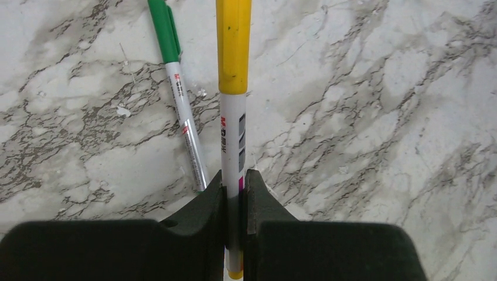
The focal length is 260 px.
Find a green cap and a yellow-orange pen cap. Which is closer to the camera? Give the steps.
Green cap: pixel (161, 12), depth: about 16.5 cm
Yellow-orange pen cap: pixel (235, 17), depth: about 8.2 cm
Comparison: 8.2 < 16.5
Closer to the camera: yellow-orange pen cap
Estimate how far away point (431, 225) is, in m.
0.29
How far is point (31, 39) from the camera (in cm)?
15.1
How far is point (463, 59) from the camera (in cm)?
28.8
